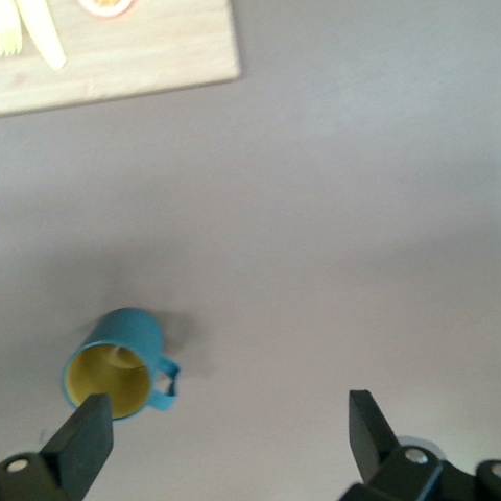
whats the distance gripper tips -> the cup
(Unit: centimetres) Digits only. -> 33.4
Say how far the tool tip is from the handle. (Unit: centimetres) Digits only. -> 28.3
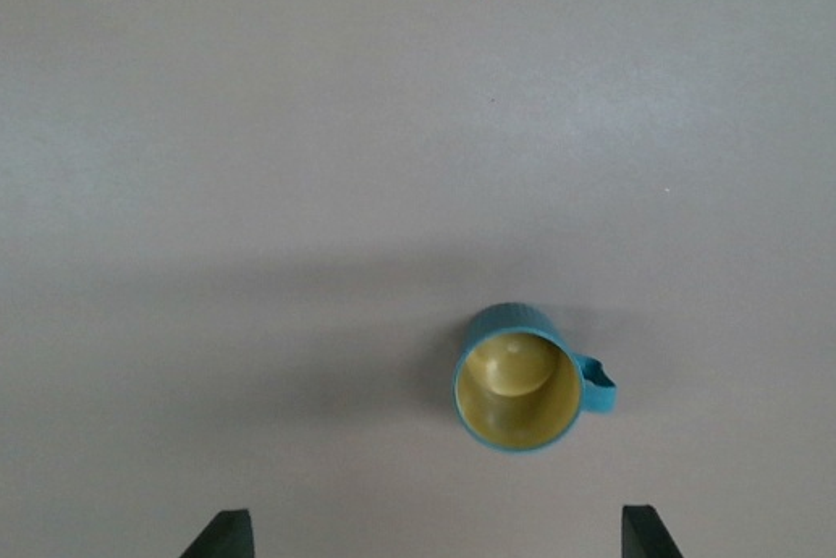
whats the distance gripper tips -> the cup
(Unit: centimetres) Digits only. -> 31.4
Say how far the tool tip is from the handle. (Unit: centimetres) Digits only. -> 24.7
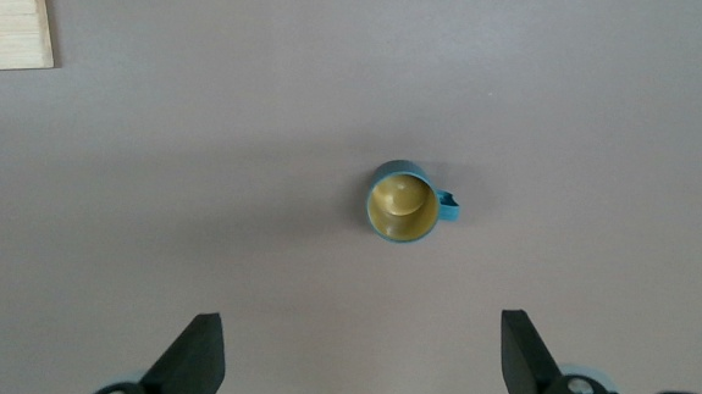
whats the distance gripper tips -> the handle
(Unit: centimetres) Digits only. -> 37.5
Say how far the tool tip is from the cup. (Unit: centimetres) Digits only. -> 44.7
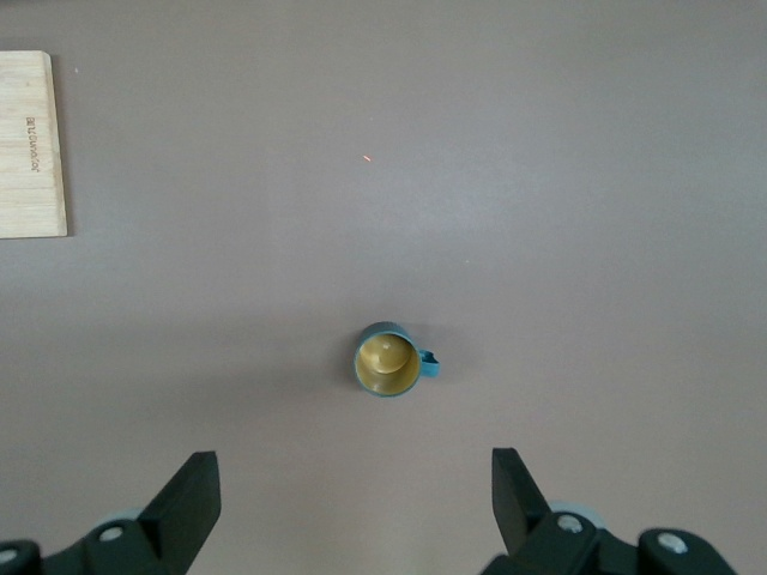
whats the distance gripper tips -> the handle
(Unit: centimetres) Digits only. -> 41.2
